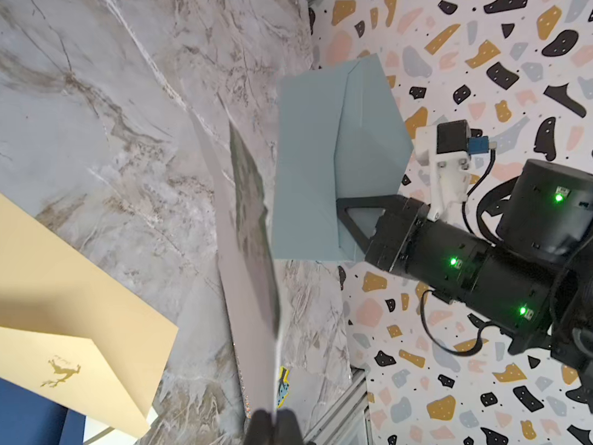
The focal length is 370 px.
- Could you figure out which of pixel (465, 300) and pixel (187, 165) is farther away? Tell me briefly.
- I think pixel (187, 165).
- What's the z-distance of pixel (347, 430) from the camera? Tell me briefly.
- It's 71.1 centimetres away.
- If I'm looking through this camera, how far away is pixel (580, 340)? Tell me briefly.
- The depth is 25.8 centimetres.
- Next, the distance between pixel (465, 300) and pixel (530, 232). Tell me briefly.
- About 7.3 centimetres apart.
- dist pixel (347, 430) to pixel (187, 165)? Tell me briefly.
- Around 56.2 centimetres.
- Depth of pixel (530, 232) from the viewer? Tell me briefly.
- It's about 27.6 centimetres away.
